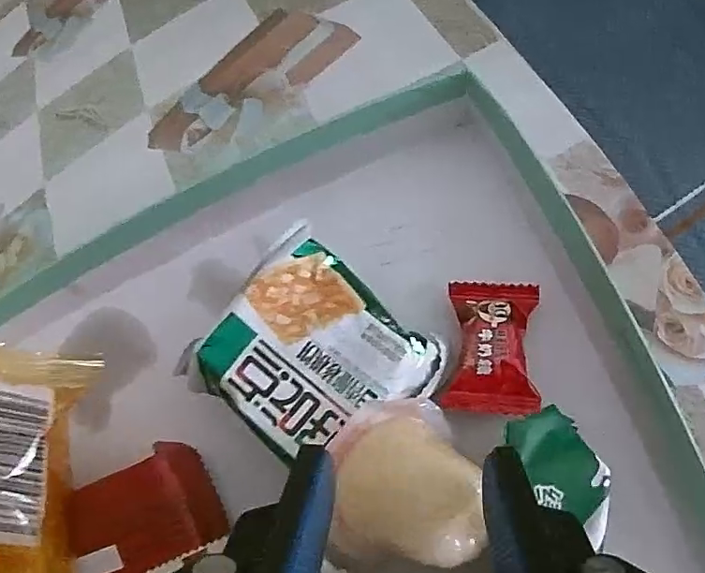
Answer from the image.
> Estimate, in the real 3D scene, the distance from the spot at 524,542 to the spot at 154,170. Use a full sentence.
The estimated distance from the spot at 154,170 to the spot at 524,542 is 8.6 in.
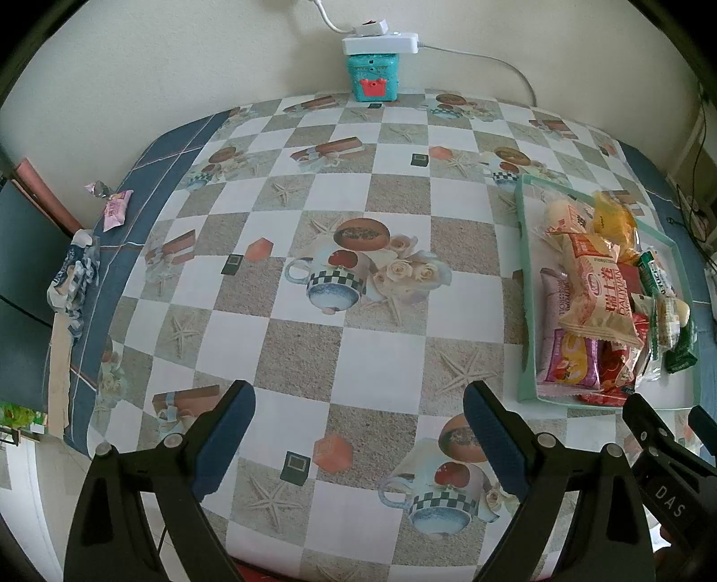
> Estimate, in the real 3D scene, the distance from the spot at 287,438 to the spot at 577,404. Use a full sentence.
The estimated distance from the spot at 577,404 to the spot at 287,438 is 9.5 in.
